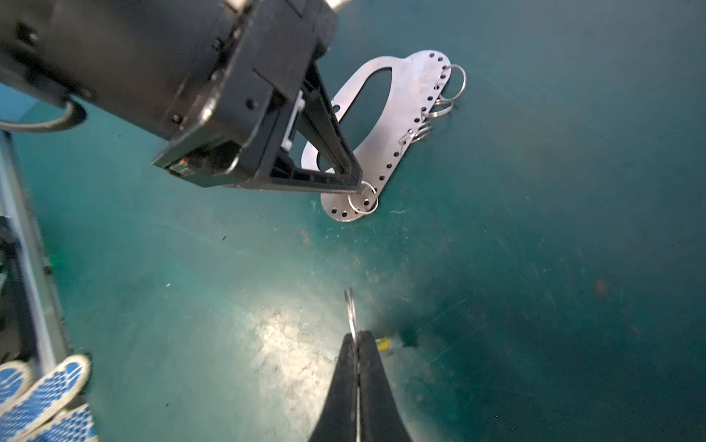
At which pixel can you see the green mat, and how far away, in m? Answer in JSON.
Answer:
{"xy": [535, 268], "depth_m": 0.138}

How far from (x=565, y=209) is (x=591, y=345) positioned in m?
0.066

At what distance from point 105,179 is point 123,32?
11.53 inches

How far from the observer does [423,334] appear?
0.467ft

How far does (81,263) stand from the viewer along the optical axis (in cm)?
24.0

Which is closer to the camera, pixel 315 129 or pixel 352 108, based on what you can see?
pixel 315 129

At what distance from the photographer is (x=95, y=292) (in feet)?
0.732

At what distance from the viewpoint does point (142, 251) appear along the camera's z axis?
8.80 inches

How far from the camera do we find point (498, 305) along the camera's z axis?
0.137 meters

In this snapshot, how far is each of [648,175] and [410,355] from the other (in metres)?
0.163

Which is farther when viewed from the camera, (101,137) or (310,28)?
(101,137)

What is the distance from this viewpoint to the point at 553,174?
0.152 m

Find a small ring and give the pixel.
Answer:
(365, 199)

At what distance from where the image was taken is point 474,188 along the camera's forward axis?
0.162 m

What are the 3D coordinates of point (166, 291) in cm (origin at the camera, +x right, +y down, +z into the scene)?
(-15.5, 6.9, 20.2)

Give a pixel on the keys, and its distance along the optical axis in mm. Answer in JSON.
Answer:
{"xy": [350, 311], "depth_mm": 151}

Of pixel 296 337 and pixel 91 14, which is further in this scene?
pixel 296 337

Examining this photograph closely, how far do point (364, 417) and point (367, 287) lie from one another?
0.100 meters

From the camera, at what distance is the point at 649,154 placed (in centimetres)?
14.1

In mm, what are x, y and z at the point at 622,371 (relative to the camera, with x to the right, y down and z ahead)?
(124, 75, 116)
